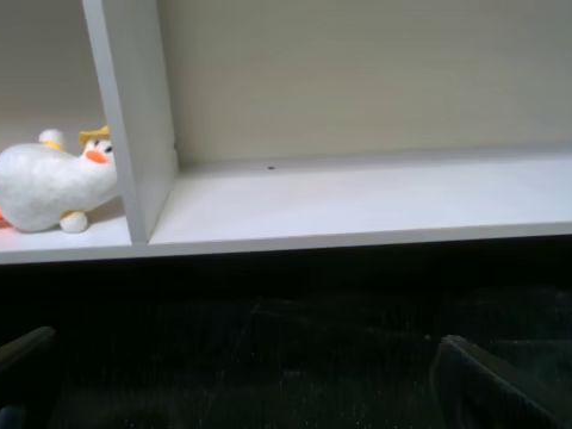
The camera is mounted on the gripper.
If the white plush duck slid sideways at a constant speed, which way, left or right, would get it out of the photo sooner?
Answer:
left
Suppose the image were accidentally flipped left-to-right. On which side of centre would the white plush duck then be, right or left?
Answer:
right
